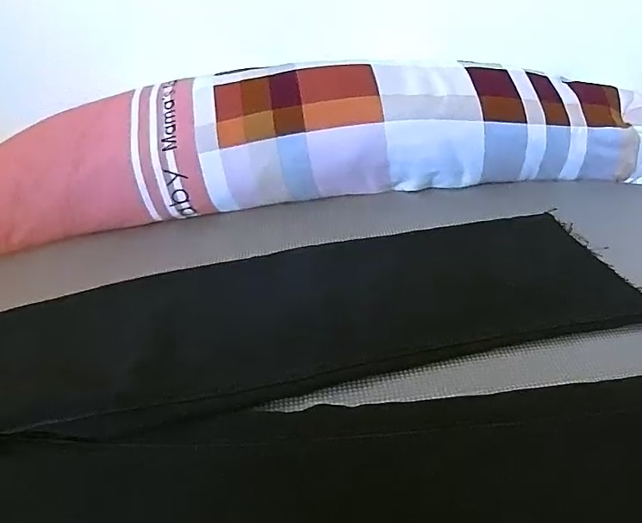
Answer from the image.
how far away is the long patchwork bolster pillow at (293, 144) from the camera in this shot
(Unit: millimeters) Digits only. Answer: 545
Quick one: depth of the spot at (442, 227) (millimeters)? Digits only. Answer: 507
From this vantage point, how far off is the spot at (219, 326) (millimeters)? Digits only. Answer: 398
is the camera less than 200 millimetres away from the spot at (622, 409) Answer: No.
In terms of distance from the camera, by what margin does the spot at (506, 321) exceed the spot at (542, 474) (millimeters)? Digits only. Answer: 122
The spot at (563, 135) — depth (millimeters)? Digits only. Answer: 559
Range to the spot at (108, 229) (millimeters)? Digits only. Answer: 611
